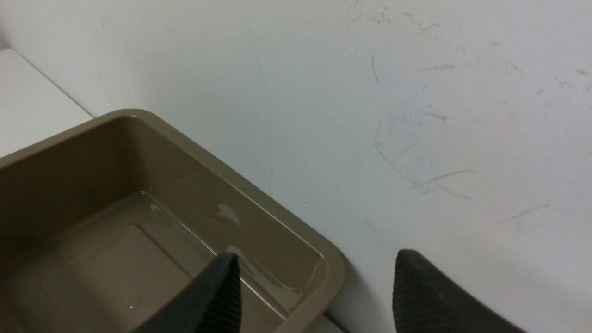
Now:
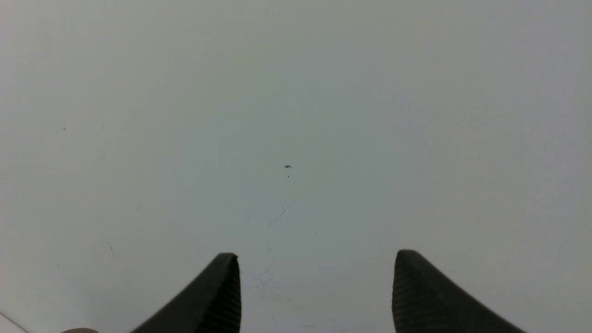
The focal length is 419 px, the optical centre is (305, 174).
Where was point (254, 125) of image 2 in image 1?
out of view
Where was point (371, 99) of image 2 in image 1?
out of view
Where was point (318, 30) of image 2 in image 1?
out of view
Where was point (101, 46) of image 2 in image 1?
out of view
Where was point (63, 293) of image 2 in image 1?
[116, 65]
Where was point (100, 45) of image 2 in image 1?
out of view
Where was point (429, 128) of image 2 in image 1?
out of view
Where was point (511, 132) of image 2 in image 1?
out of view
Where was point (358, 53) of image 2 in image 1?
out of view
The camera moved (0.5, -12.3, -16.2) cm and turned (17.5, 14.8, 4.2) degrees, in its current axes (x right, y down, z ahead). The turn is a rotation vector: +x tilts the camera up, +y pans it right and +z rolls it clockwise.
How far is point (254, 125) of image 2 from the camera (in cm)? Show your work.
Same point in image 1: out of view, so can't triangulate
Estimated depth ≈ 33.2 cm
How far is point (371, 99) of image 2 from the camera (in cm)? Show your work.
Same point in image 1: out of view, so can't triangulate
Estimated depth ≈ 28.3 cm
